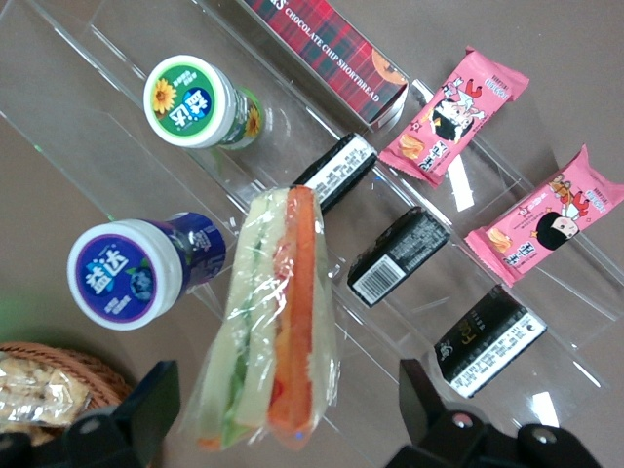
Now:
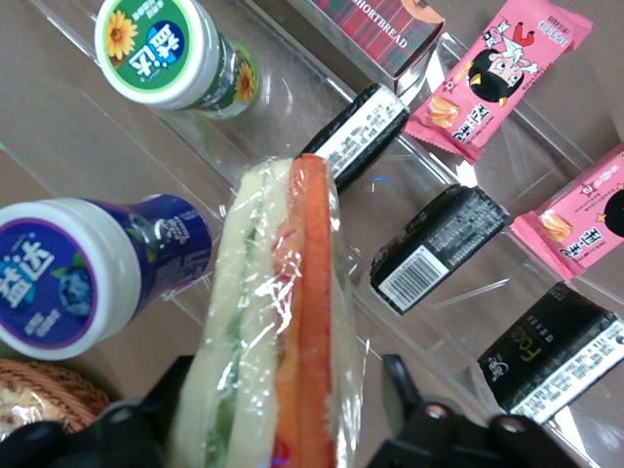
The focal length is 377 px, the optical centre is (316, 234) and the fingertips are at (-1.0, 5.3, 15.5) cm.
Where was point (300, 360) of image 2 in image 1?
[291, 331]
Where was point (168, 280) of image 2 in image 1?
[196, 277]
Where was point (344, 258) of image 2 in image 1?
[326, 263]
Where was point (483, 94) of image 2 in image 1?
[442, 133]
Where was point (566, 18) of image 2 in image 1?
[507, 76]
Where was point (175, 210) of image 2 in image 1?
[200, 225]
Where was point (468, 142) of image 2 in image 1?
[430, 171]
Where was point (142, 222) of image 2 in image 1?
[180, 235]
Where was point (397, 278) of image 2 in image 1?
[366, 279]
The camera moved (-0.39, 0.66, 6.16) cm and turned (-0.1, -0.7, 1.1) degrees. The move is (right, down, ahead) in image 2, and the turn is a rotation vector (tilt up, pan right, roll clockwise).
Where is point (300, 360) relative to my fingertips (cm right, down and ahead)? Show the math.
In image 1: (291, 331)
Lens distortion: small
Corrected for the turn = (291, 331) rotated by (0.1, 0.7, -1.1) degrees = (297, 331)
Disparity in y = 331 − 360 = -29 px
Pixels from centre = 331 − 234 = 97 px
Depth = (focal length × move down − pixels from centre × move ahead) ÷ disparity = (377 × 0.66 − 97 × 6.16) ÷ (-29) = (248.82 − 597.52) ÷ (-29) = -348.7 ÷ (-29) = 12.0 cm
Right of the camera = (x − centre x) × depth ÷ focal length = (300 − 316) × 12.0 ÷ 377 = -0.5 cm
Down from the camera = (y − centre y) × depth ÷ focal length = (360 − 234) × 12.0 ÷ 377 = 4.0 cm
Offset = (right, down, depth) − fingertips = (-0.5, 4.0, 12.0) − (-1.0, 5.3, 15.5) = (0.5, -1.3, -3.5) cm
Between the fingers? maybe
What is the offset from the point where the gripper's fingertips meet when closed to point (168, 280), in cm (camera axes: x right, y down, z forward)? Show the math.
In image 1: (196, 277)
Lens distortion: small
Corrected for the turn = (196, 277) rotated by (0.1, 0.7, -1.1) degrees = (202, 278)
Disparity in x = 202 − 168 = 34 px
Pixels from centre = 202 − 316 = -114 px
Depth = (focal length × move right − pixels from centre × move ahead) ÷ disparity = (377 × (-0.39) − (-114) × 6.16) ÷ 34 = (-147.03 − (-702.24)) ÷ 34 = 555.21 ÷ 34 = 16.3 cm
Right of the camera = (x − centre x) × depth ÷ focal length = (168 − 316) × 16.3 ÷ 377 = -6.4 cm
Down from the camera = (y − centre y) × depth ÷ focal length = (280 − 234) × 16.3 ÷ 377 = 2.0 cm
Offset = (right, down, depth) − fingertips = (-6.4, 2.0, 16.3) − (-1.0, 5.3, 15.5) = (-5.4, -3.3, 0.8) cm
Between the fingers? no
